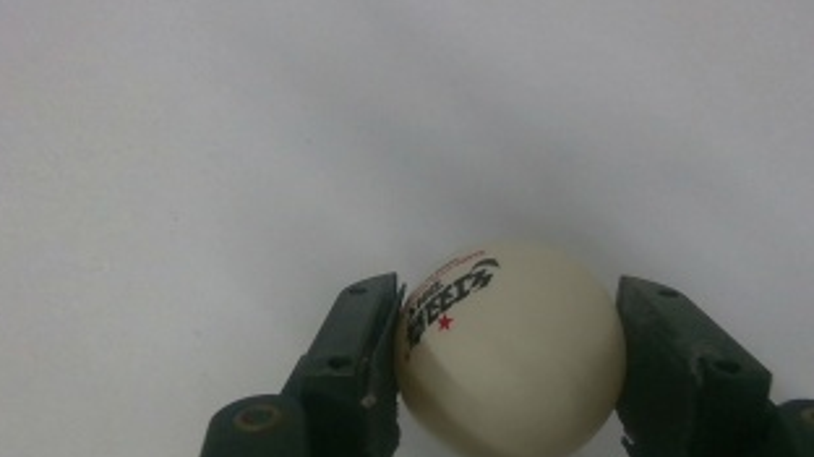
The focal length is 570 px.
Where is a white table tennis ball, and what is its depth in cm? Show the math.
Location: (510, 338)
Edges: (397, 355), (622, 355)
Apparent size = 622 - 397 = 225 px
Physical size ≈ 3.6 cm
Depth = focal length * physical size / apparent size = 570 * 3.6 / 225 = 9.1 cm
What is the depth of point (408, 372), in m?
0.090
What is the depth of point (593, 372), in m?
0.087
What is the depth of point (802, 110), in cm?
17.6
